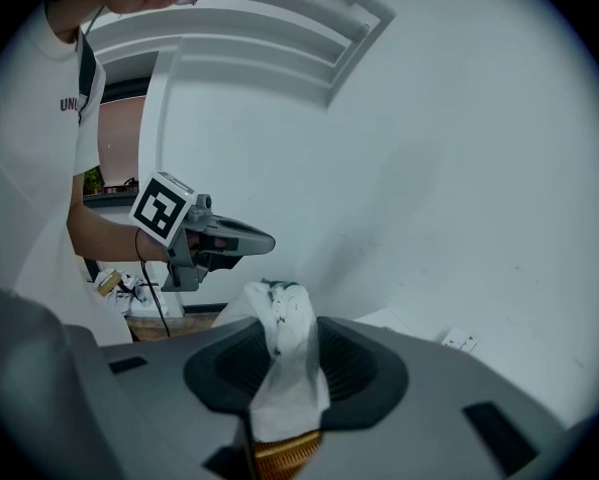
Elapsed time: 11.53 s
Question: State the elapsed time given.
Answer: 11.53 s

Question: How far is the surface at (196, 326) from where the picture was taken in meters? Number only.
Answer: 1.072

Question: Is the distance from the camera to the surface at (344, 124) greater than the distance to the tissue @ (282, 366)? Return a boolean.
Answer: True

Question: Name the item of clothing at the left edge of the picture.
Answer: A white shirt

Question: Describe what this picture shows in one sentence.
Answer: A wide-angle view from a gripper holding crumpled white material above something golden-brown, with a person in a white shirt holding another gripper device in a pale room.

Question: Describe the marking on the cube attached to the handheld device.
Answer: It has a black-and-white square marker pattern.

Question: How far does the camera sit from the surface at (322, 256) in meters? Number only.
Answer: 0.812

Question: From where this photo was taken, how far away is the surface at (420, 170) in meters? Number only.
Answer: 0.326

